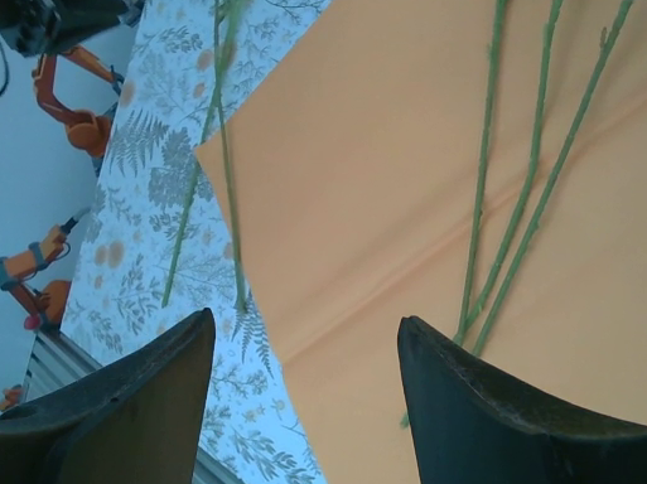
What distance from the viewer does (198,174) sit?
593mm

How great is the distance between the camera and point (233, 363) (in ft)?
1.661

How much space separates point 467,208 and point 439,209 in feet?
0.074

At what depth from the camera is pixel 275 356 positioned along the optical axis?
472mm

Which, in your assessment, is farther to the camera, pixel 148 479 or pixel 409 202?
pixel 409 202

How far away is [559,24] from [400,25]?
137mm

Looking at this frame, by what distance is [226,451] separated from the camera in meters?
0.492

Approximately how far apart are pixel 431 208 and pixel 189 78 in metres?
0.395

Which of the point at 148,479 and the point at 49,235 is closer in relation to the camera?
the point at 148,479

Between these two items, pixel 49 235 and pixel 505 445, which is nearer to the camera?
pixel 505 445

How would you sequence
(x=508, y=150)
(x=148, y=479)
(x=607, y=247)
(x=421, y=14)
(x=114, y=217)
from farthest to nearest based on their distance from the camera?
(x=114, y=217), (x=421, y=14), (x=508, y=150), (x=607, y=247), (x=148, y=479)

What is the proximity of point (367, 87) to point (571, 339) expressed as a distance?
0.274m

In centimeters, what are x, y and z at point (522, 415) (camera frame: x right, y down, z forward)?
(3.0, 2.6, 7.5)

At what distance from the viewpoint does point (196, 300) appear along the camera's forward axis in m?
0.558

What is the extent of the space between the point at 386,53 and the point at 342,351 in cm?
26.7

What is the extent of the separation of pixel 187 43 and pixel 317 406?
493 mm

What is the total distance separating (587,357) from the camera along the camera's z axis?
0.315 m

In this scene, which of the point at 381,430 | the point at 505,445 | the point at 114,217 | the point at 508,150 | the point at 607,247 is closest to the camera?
the point at 505,445

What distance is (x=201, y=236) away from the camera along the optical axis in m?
0.572

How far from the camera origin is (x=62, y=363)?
72.7cm

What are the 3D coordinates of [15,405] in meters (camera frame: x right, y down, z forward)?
(-0.511, 0.271, 0.793)

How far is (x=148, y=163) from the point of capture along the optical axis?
66.5 centimetres

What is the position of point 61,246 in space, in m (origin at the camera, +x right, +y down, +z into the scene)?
(-0.427, 0.007, 0.792)
